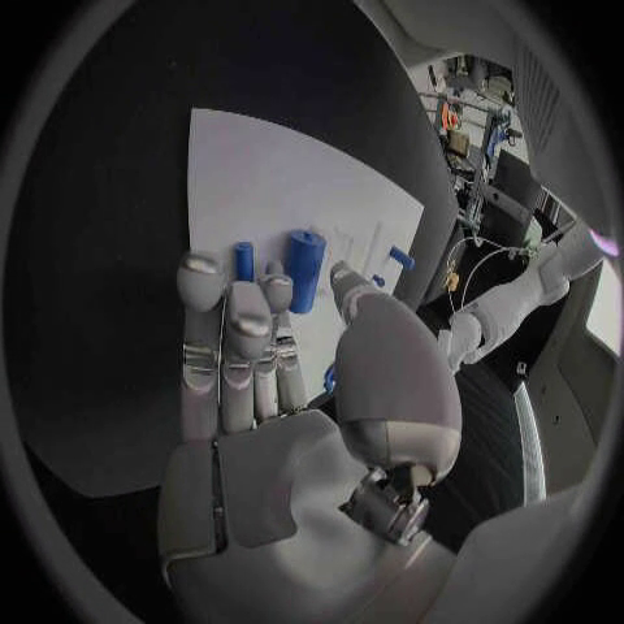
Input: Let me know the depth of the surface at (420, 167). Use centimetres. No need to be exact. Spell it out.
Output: twenty-two centimetres
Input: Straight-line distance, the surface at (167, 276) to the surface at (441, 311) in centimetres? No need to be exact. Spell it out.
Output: three hundred ten centimetres
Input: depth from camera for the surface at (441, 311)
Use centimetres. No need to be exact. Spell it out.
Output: two hundred twenty-eight centimetres
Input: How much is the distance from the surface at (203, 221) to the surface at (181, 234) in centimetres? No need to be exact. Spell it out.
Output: two centimetres
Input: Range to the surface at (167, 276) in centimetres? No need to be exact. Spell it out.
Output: eleven centimetres
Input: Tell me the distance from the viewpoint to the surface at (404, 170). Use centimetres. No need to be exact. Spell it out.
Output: twenty centimetres
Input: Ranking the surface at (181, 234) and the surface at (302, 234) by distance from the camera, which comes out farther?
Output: the surface at (302, 234)
